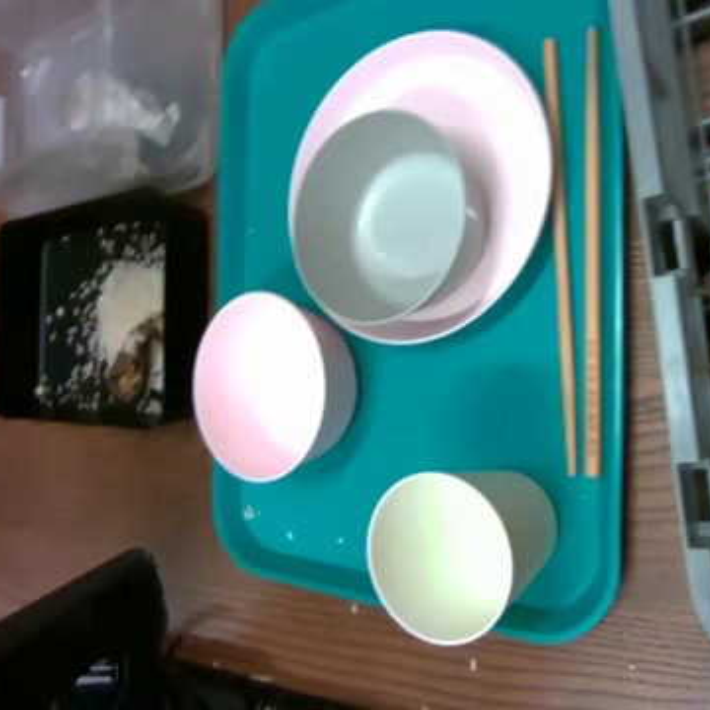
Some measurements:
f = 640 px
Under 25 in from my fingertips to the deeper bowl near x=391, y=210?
Yep

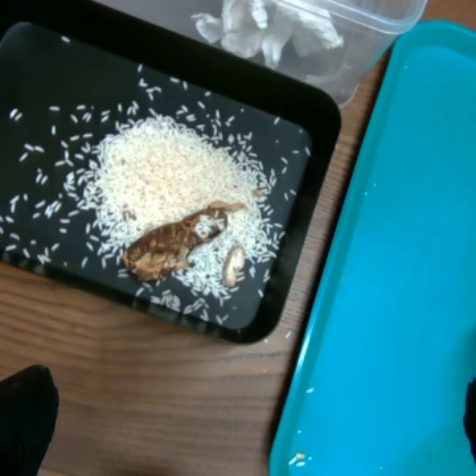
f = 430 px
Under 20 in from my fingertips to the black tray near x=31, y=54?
Yep

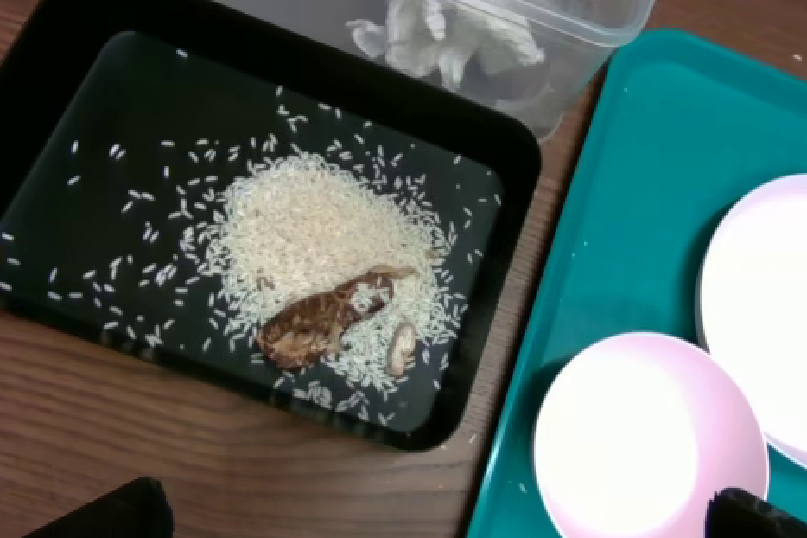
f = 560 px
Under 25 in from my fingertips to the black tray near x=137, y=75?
Yep

